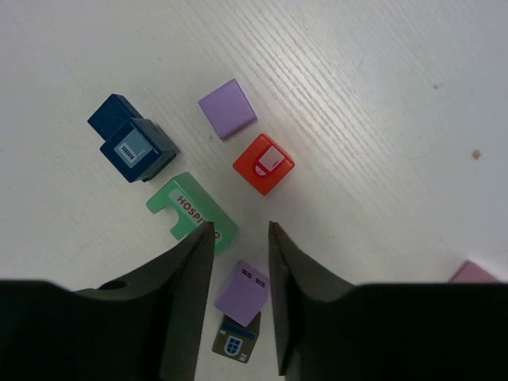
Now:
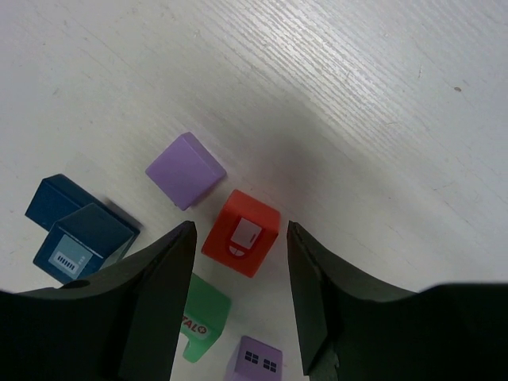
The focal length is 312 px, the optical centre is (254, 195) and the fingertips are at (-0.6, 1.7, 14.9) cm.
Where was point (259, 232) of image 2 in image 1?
[282, 160]
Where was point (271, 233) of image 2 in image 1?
[289, 164]
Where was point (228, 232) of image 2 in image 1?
[257, 155]
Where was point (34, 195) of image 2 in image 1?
[100, 106]
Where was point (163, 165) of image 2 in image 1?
[213, 100]
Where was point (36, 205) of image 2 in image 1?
[99, 115]
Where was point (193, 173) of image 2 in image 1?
[235, 110]
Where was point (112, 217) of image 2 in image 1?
[162, 134]
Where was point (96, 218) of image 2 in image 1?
[152, 129]
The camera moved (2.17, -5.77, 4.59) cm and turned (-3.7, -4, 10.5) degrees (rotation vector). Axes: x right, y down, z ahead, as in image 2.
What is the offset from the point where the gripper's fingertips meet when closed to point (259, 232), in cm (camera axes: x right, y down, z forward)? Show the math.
Same point in image 1: (282, 160)
Lens distortion: small
Corrected for the turn = (282, 160) rotated by (3.7, 4, -10.5) degrees = (296, 133)
Disparity in y = 133 - 232 = -99 px
Pixels from centre = 133 - 195 = -62 px
Depth = (focal length * move down - pixels from centre * move ahead) / disparity = (312 * (-5.77) - (-62) * 4.59) / (-99) = (-1800.24 - (-284.58)) / (-99) = -1515.66 / (-99) = 15.3 cm
Right of the camera = (x - centre x) * depth / focal length = (259 - 254) * 15.3 / 312 = 0.2 cm
Down from the camera = (y - centre y) * depth / focal length = (232 - 195) * 15.3 / 312 = 1.8 cm
From the fingertips = (right, down, depth) - fingertips = (0.2, 1.8, 15.3) - (-0.6, 1.7, 14.9) = (0.8, 0.1, 0.4) cm
Between the fingers? yes
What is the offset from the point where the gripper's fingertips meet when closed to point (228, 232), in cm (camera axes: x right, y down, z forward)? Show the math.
Same point in image 1: (257, 155)
Lens distortion: small
Corrected for the turn = (257, 155) rotated by (3.7, 4, -10.5) degrees = (270, 132)
Disparity in y = 132 - 232 = -100 px
Pixels from centre = 132 - 195 = -63 px
Depth = (focal length * move down - pixels from centre * move ahead) / disparity = (312 * (-5.77) - (-63) * 4.59) / (-100) = (-1800.24 - (-289.17)) / (-100) = -1511.07 / (-100) = 15.1 cm
Right of the camera = (x - centre x) * depth / focal length = (228 - 254) * 15.1 / 312 = -1.3 cm
Down from the camera = (y - centre y) * depth / focal length = (232 - 195) * 15.1 / 312 = 1.8 cm
From the fingertips = (right, down, depth) - fingertips = (-1.3, 1.8, 15.1) - (-0.6, 1.7, 14.9) = (-0.7, 0.1, 0.2) cm
Between the fingers? yes
